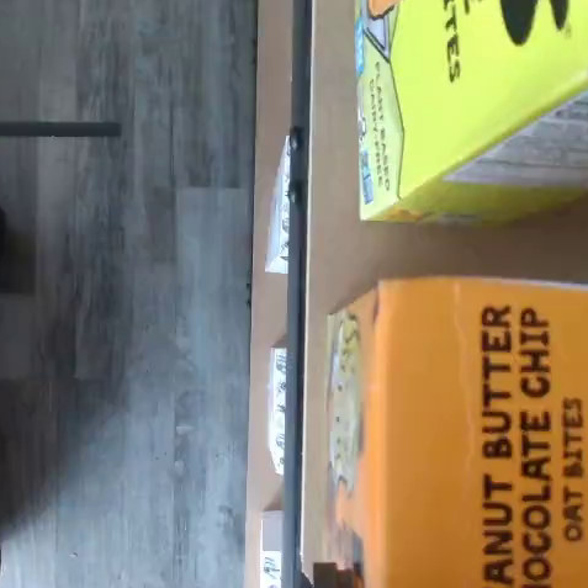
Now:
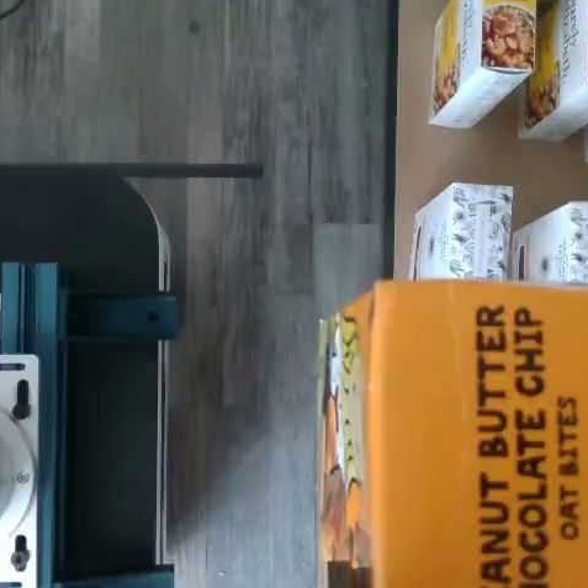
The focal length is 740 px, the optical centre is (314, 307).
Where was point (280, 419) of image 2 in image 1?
[138, 393]
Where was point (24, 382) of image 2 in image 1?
out of view
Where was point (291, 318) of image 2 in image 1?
[151, 287]
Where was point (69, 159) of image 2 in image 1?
out of view
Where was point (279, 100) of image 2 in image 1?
[138, 55]
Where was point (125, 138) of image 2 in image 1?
out of view
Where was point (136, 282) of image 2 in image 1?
out of view
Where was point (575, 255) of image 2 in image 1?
hidden
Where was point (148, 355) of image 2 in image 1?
out of view
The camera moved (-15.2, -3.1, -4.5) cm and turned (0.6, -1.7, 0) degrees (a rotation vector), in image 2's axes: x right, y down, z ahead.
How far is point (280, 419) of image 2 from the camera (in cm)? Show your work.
In image 1: (138, 393)
Lens distortion: small
Corrected for the turn = (138, 393) rotated by (-0.6, 1.7, 0) degrees = (161, 400)
Parallax in x = 161 - 280 = -119 px
Pixels from centre = 161 - 314 = -153 px
Depth = (focal length * move right - pixels from centre * move ahead) / parallax = (740 * (-15.2) - (-153) * (-4.5)) / (-119) = (-11248 - 688.5) / (-119) = -11936.5 / (-119) = 100.3 cm
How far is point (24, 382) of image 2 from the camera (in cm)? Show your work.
In image 1: out of view, so can't triangulate
Depth by eye ~ 59.2 cm
